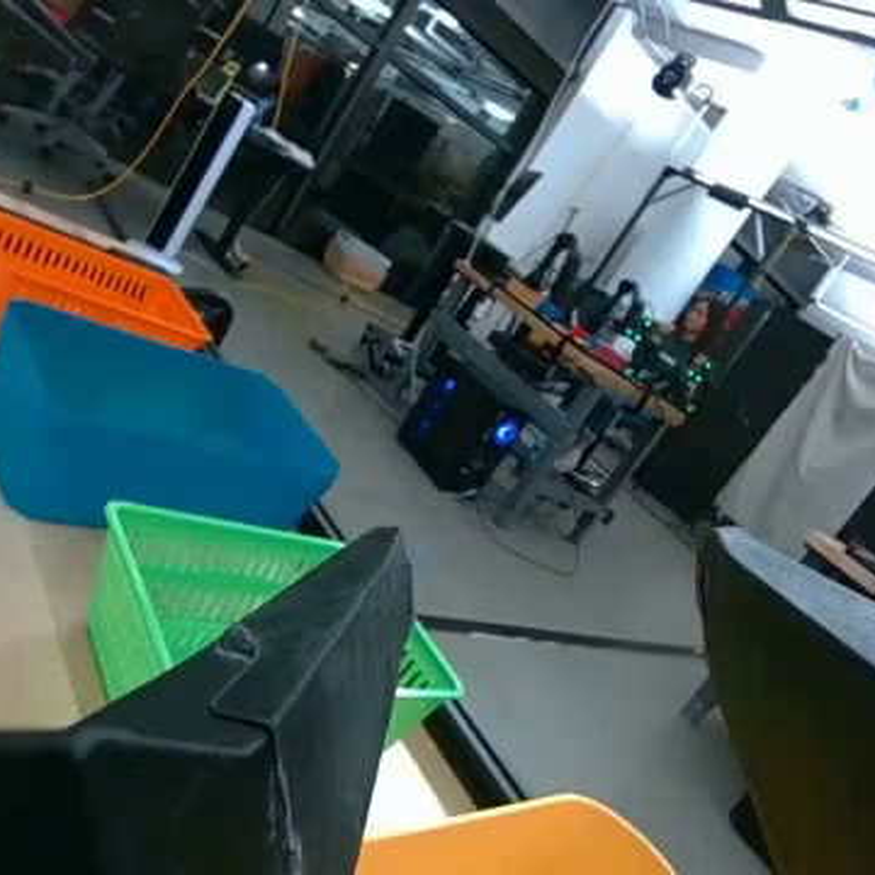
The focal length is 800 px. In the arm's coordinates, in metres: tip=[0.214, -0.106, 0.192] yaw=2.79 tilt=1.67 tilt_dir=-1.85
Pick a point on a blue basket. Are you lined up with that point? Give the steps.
Blue basket: pixel (103, 453)
Going straight down, the gripper lands: below the image
Error right in the image ≈ -0.136 m
Error up in the image ≈ 0.272 m
Image right, in the arm's axes = (cos(yaw), sin(yaw)) = (cos(2.79), sin(2.79)) = (-0.939, 0.344)
Image up, in the arm's axes = (-sin(yaw), cos(yaw)) = (-0.344, -0.939)
Move = error right · image right + error up · image up = -0.136 · (-0.939, 0.344) + 0.272 · (-0.344, -0.939) = (0.034, -0.302) m
Target = tip + move = (0.214, -0.106) + (0.034, -0.302) = (0.248, -0.408) m
Length of the move = √(0.034² + (-0.302)²) = 0.304 m
Lined up (within 0.02 m)? 0.304 ≥ 0.02, so no
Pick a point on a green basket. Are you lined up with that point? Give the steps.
Green basket: pixel (190, 572)
Going straight down, the gripper lands: below the image
Error right in the image ≈ -0.067 m
Error up in the image ≈ 0.246 m
Image right, in the arm's axes = (cos(yaw), sin(yaw)) = (cos(2.79), sin(2.79)) = (-0.939, 0.344)
Image up, in the arm's axes = (-sin(yaw), cos(yaw)) = (-0.344, -0.939)
Move = error right · image right + error up · image up = -0.067 · (-0.939, 0.344) + 0.246 · (-0.344, -0.939) = (-0.022, -0.254) m
Target = tip + move = (0.214, -0.106) + (-0.022, -0.254) = (0.192, -0.360) m
Length of the move = √((-0.022)² + (-0.254)²) = 0.255 m
Lined up (within 0.02 m)? 0.255 ≥ 0.02, so no
